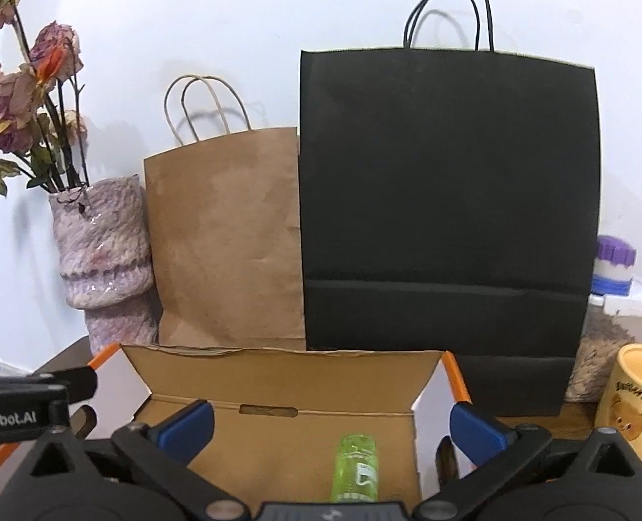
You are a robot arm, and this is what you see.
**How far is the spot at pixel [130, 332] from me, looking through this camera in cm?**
41.2

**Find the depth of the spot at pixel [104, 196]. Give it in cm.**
35.9

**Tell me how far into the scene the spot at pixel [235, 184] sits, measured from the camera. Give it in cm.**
36.0

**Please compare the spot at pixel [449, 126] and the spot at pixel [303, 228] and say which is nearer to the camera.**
spot at pixel [449, 126]

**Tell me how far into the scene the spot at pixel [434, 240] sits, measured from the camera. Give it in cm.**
28.0

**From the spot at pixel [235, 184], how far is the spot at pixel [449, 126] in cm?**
21.3

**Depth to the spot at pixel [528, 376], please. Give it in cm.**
27.9

